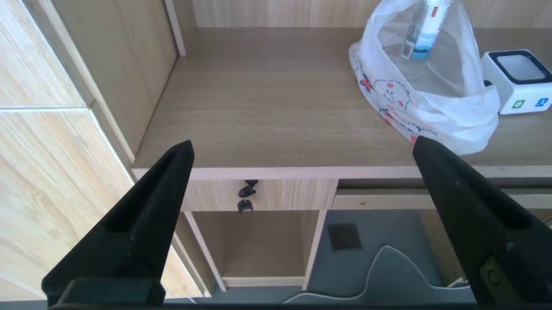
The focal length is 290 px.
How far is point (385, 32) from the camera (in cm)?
57.6
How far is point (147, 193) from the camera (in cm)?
9.7
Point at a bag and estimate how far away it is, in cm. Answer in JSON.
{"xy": [440, 106], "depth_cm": 39.7}
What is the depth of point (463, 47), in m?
0.506
